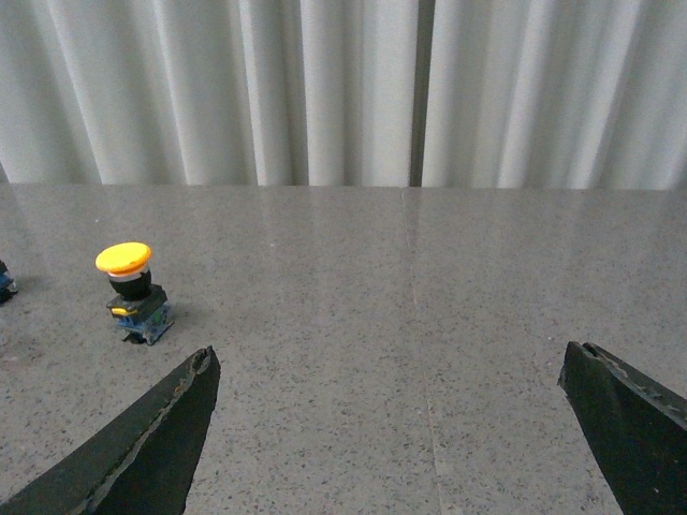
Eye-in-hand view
The yellow button seen at x=134, y=293 has a depth from the camera of 32.2 centimeters.
The camera depth at point x=564, y=306 is 38.5 centimeters.
Point x=305, y=403 lies at roughly 28.9 centimeters from the camera.
The 3D distance between the yellow button seen at x=134, y=293 and point x=502, y=164 comes to 54.0 centimeters.
The camera sees point x=634, y=143 at a depth of 63.6 centimeters.
The segment joining point x=305, y=403 and point x=11, y=429 has a length of 18.8 centimeters.
Point x=634, y=143 and point x=564, y=306 sit about 40.9 centimeters from each other.
